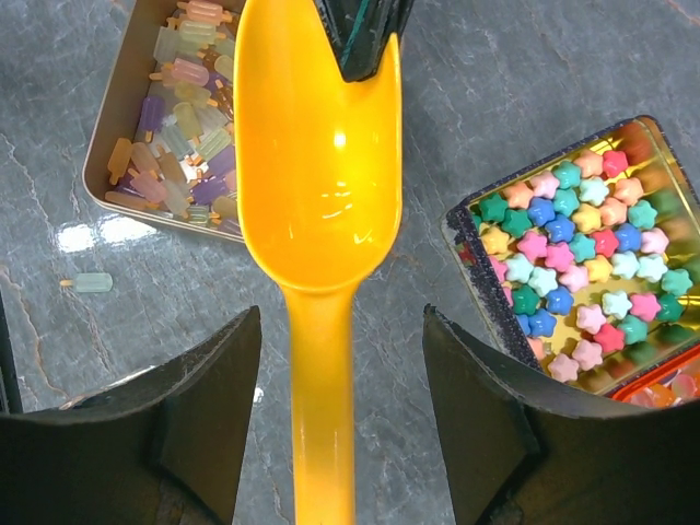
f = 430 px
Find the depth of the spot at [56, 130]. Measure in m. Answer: 0.327
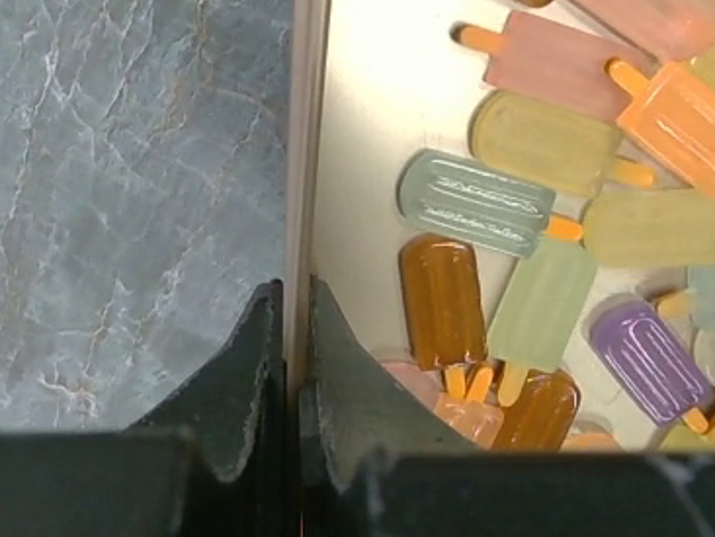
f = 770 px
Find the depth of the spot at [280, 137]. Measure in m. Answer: 0.208
